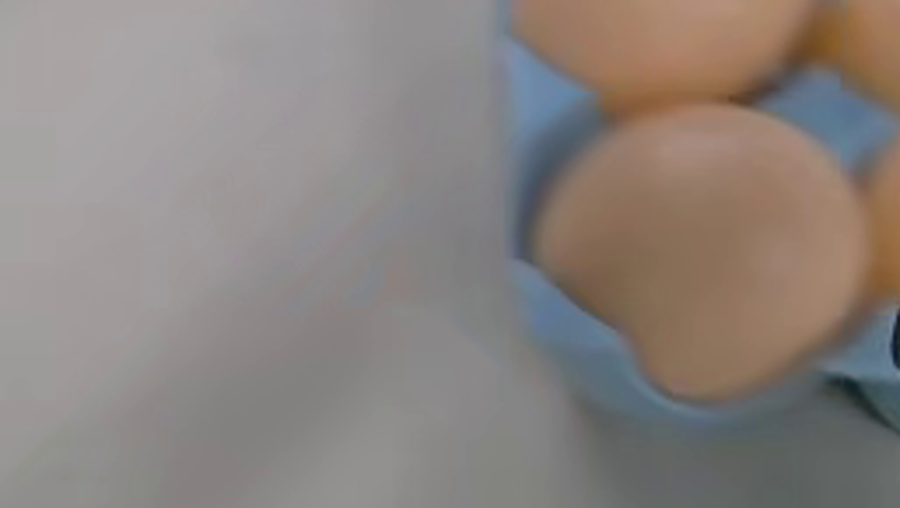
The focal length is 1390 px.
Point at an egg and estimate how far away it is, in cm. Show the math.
Location: (709, 225)
Edges: (609, 135), (822, 348)
Size in pixels = √((822 - 609)² + (348 - 135)²) = 301 px
Real size ≈ 4.1 cm
Depth = focal length · real size / size in pixels = 1390 · 4.1 / 301 = 18.9 cm
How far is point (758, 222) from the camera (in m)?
0.185
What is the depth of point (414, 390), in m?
0.197
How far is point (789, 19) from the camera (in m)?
0.214
